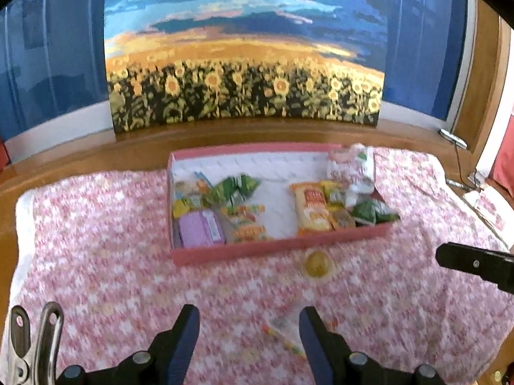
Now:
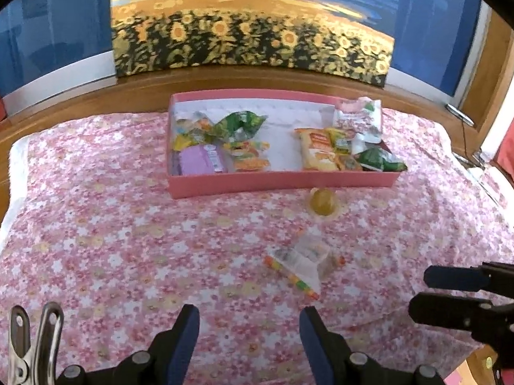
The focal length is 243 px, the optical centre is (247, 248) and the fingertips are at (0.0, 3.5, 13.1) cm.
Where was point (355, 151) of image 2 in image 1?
[349, 203]
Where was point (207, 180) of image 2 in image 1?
[207, 251]
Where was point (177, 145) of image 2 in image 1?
[177, 211]
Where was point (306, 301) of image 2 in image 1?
[300, 363]
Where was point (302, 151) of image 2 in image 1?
[297, 211]
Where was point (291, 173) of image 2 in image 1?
[286, 239]
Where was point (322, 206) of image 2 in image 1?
[316, 269]
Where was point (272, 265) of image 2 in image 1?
[269, 332]
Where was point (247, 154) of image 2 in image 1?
[244, 220]
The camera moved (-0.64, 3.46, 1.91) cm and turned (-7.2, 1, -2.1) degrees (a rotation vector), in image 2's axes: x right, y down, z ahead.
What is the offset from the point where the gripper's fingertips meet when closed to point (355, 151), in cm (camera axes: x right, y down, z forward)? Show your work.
Match in image 1: (349, 203)
Lens distortion: too large to triangulate
Estimated depth: about 28.0 cm
Right of the camera: about 14.3 cm
Down from the camera: about -12.8 cm
From the fingertips = (right, down, depth) - fingertips = (14.3, -12.8, 28.0) - (0.0, 3.5, 13.1) = (14.3, -16.3, 14.9) cm
Between the fingers? no
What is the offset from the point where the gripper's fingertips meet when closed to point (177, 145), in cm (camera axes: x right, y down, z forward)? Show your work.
Match in image 1: (177, 211)
Lens distortion: too large to triangulate
Estimated depth: about 24.7 cm
Right of the camera: about -7.8 cm
Down from the camera: about -11.5 cm
From the fingertips = (right, down, depth) - fingertips = (-7.8, -11.5, 24.7) - (0.0, 3.5, 13.1) = (-7.8, -15.0, 11.6) cm
Between the fingers? no
